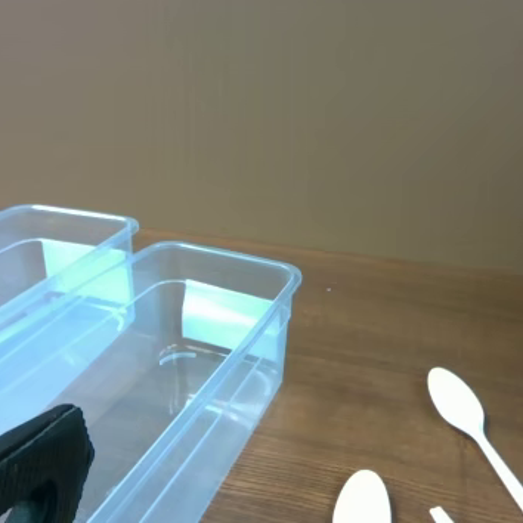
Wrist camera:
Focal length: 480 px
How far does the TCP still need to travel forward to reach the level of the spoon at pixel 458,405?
217 mm

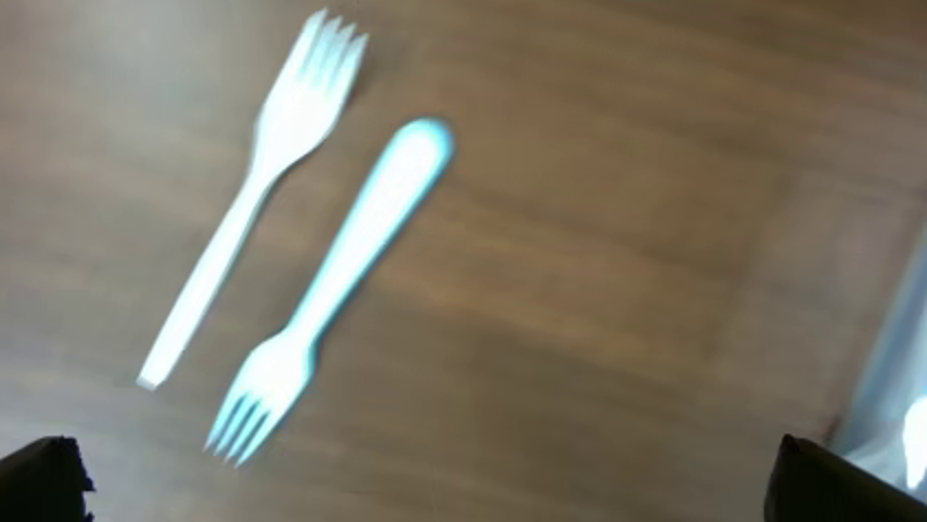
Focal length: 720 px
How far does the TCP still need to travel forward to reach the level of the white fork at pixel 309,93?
214 mm

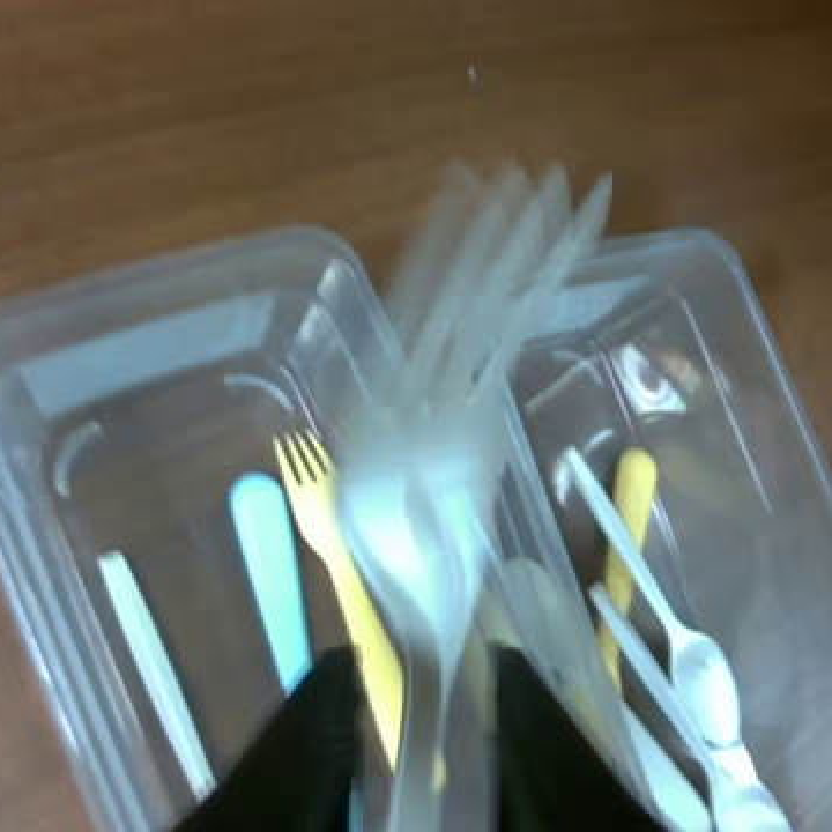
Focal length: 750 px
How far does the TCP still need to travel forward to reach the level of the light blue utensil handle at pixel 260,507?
196 mm

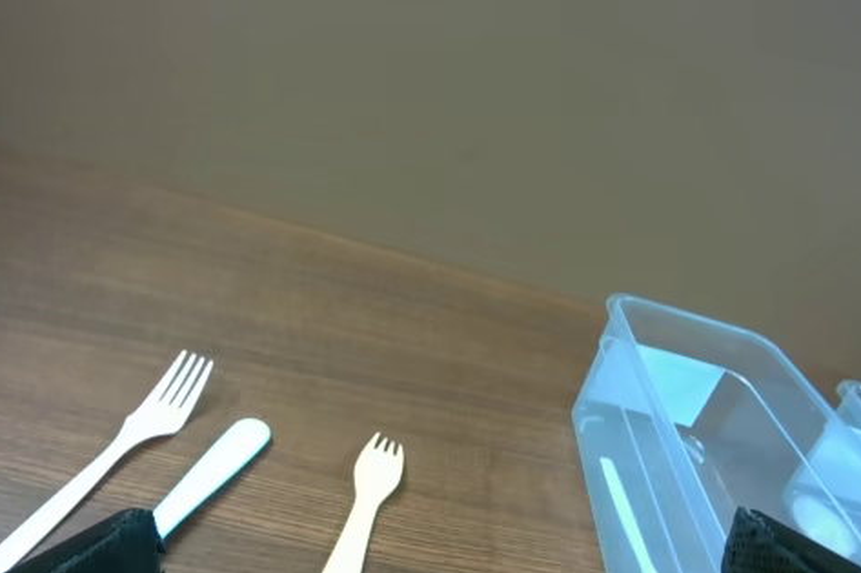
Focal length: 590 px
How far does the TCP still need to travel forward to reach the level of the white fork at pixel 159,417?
203 mm

